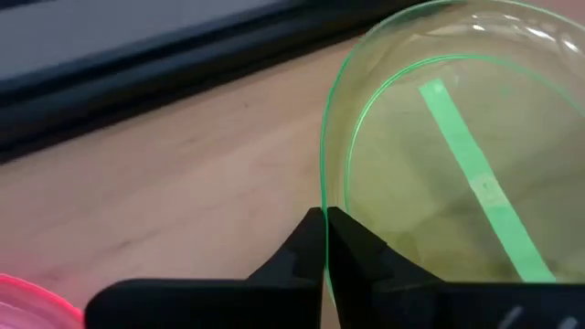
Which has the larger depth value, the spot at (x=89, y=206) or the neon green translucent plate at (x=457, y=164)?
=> neon green translucent plate at (x=457, y=164)
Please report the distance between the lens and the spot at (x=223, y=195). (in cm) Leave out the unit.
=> 11.9
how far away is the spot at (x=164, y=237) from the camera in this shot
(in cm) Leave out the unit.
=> 11.1
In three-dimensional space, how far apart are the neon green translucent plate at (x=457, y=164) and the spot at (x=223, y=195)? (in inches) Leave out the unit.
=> 4.2
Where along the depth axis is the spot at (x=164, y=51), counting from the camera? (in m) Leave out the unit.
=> 0.126
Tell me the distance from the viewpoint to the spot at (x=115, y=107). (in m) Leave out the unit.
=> 0.119
